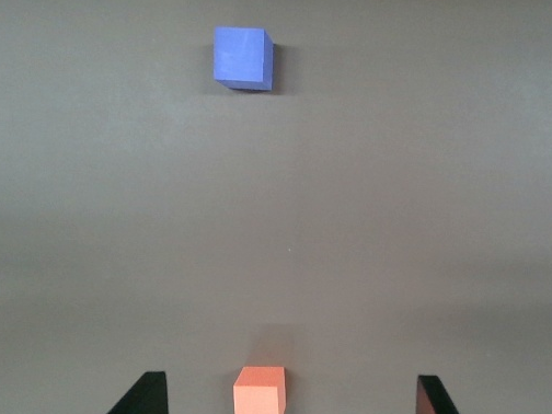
For my lab report, what is the width of the purple block at pixel (240, 58)?
2.8 in

Give an estimate of the distance between the orange block at pixel (261, 397) and the purple block at pixel (240, 58).
17.0 in

For this image, determine the depth of the purple block at pixel (240, 58).
19.5 in

